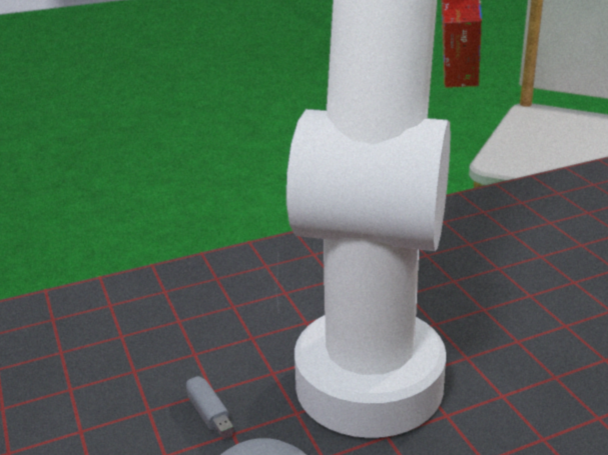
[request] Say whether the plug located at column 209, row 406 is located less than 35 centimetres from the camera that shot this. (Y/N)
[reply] N.
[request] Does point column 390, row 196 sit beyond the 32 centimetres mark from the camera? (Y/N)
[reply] Y.
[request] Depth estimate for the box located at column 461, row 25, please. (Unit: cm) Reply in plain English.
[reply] The depth is 80.6 centimetres.
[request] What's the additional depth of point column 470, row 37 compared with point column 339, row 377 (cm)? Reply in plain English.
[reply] Roughly 33.2 centimetres.
